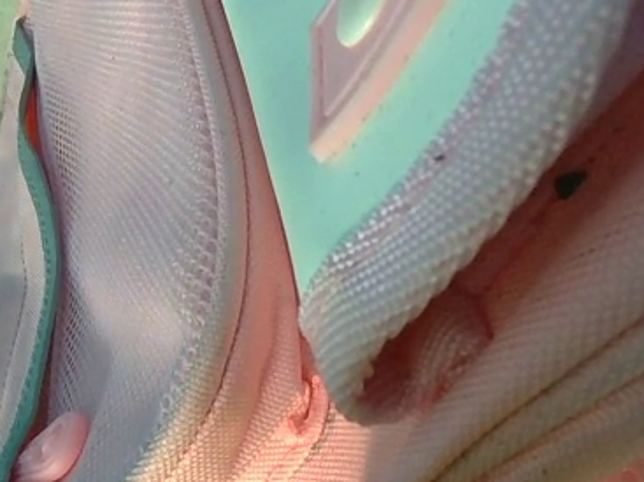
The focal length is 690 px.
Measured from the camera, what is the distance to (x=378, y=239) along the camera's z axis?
3.04 inches

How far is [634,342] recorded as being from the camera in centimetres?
6.9

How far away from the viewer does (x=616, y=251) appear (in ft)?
0.227

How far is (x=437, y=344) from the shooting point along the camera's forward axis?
0.076 meters

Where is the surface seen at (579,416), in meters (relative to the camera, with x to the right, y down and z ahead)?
(0.028, 0.019, 0.072)

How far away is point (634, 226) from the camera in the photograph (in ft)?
0.224

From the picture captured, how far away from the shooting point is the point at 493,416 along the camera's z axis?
74 millimetres

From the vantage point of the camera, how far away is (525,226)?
7.4cm

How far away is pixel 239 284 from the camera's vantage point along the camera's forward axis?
0.117 meters

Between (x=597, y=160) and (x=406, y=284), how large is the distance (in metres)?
0.024

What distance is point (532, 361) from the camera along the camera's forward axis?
0.238 feet

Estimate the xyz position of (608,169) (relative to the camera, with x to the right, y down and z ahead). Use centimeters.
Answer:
(3.0, -0.8, 7.0)

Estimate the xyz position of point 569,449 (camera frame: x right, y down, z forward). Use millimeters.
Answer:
(27, 23, 72)
